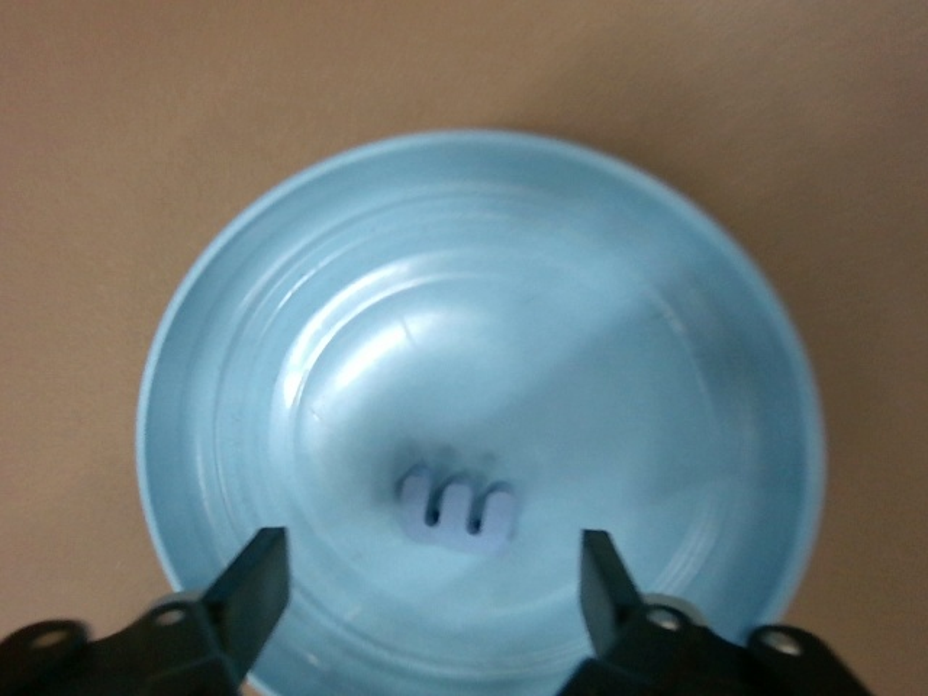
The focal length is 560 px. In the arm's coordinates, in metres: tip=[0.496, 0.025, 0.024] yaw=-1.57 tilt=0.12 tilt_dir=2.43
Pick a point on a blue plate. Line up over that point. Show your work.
Blue plate: pixel (498, 318)
Going straight down, the gripper lands at: (442, 532)
Gap right in the picture ≈ 0.019 m
Gap up in the picture ≈ 0.070 m
Picture right, in the arm's axes = (cos(yaw), sin(yaw)) = (cos(-1.57), sin(-1.57)) = (0.001, -1.000)
Picture up, in the arm's axes = (-sin(yaw), cos(yaw)) = (1.000, 0.001)
Move = gap right × picture right + gap up × picture up = 0.019 × (0.001, -1.000) + 0.070 × (1.000, 0.001) = (0.070, -0.019) m
Goal = tip + move = (0.496, 0.025) + (0.070, -0.019) = (0.566, 0.006) m
Distance to move = √(0.070² + (-0.019)²) = 0.073 m
Lined up before moving (within 0.02 m)? 0.073 ≥ 0.02, so no
